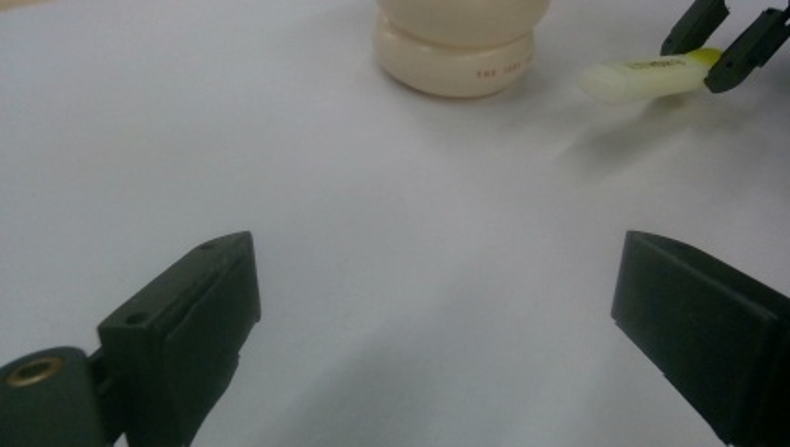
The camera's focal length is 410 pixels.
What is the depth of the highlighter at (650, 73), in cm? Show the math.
Physical size ≈ 1.9 cm
Endpoints: (649, 60), (654, 97)
Size in the image = √((654 - 649)² + (97 - 60)²) = 37 px
Distance = focal length · physical size / size in the image = 410 · 1.9 / 37 = 21.1 cm
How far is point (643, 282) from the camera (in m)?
0.084
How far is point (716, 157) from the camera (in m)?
0.226
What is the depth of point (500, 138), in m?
0.226
